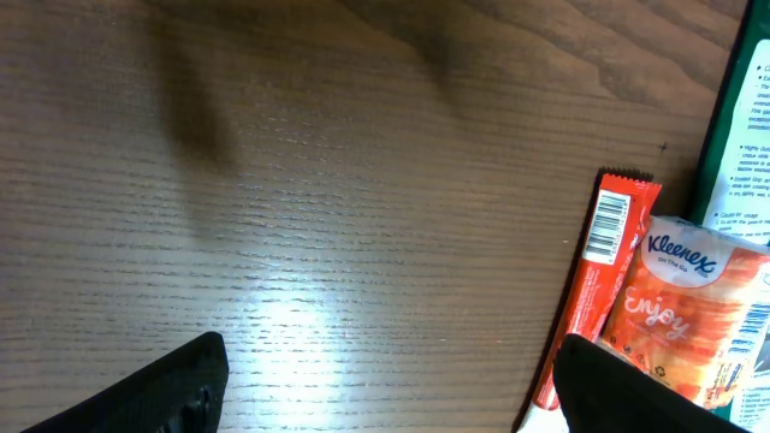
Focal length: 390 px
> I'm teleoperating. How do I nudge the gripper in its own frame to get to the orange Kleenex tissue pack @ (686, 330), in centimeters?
13.0 right / 4.6 down / 5.9 forward
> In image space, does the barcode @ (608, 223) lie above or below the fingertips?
above
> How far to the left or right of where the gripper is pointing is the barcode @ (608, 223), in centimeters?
10.2 right
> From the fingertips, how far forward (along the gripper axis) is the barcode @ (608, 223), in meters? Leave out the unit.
0.089
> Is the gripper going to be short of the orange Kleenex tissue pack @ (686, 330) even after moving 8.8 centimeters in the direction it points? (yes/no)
no
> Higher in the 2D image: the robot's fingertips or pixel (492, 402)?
the robot's fingertips
